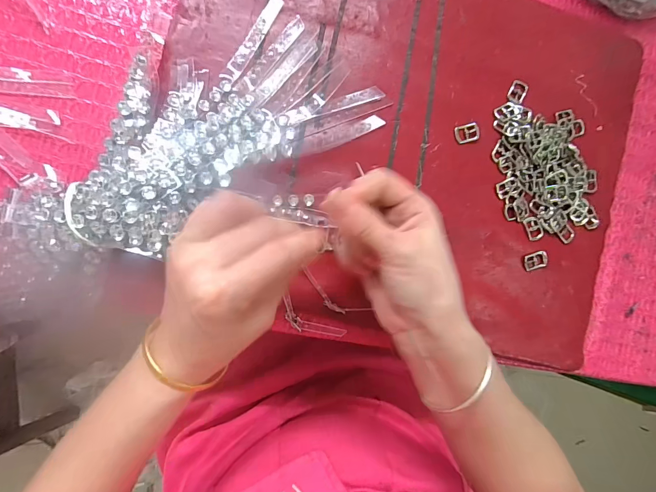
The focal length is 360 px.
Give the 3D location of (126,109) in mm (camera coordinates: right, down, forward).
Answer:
(-125, -84, 220)

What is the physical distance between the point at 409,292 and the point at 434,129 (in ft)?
0.535

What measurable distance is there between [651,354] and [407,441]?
0.829 feet

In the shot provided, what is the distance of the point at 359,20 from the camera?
0.941 feet

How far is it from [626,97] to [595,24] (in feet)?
0.241

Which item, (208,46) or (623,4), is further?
(623,4)

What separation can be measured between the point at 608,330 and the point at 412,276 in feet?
0.879

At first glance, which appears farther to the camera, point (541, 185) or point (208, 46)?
point (541, 185)

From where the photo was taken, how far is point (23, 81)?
0.877 ft

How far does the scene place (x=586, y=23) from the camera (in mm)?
325

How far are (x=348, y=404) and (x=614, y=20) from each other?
46.7cm

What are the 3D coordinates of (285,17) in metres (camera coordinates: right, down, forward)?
(-0.033, -0.178, 0.278)

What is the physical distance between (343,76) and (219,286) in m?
0.203

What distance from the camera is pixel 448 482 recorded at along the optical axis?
32.9 centimetres

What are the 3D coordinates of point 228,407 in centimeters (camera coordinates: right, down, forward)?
(-11.0, 18.0, 39.5)

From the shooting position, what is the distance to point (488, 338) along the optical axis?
0.312 m

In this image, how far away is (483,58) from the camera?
0.998 feet

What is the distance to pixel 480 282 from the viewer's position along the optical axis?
309 millimetres

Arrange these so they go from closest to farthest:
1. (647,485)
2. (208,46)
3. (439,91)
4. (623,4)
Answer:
(208,46)
(439,91)
(623,4)
(647,485)

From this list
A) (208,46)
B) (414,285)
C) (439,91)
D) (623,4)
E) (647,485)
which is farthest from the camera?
(647,485)

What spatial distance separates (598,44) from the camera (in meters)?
0.320

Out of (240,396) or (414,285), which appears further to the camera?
(240,396)

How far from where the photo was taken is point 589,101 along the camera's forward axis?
12.52 inches
